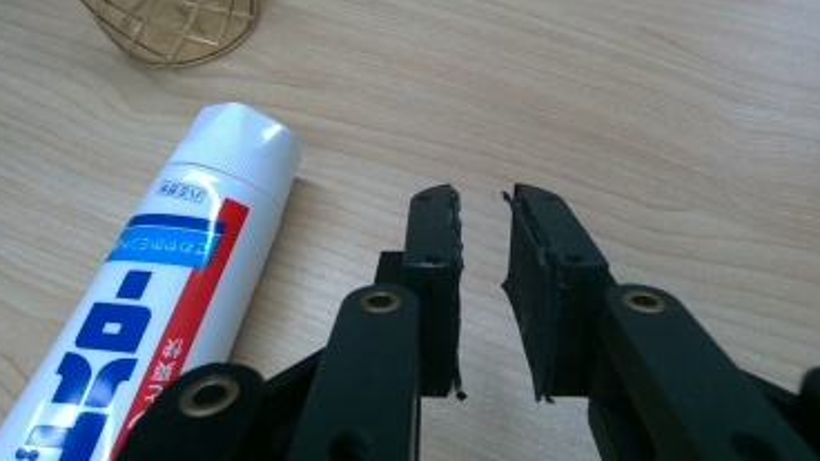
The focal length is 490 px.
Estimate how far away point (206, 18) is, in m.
0.213
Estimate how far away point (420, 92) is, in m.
0.209
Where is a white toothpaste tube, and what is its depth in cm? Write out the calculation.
Location: (154, 321)
Opposite edges: (100, 271), (229, 351)
Span in the image = √((229 − 100)² + (351 − 271)²) = 152 px
Physical span ≈ 4.1 cm
Depth = focal length × physical span / span in the image = 490 × 4.1 / 152 = 13.2 cm
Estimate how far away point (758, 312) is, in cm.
15.2
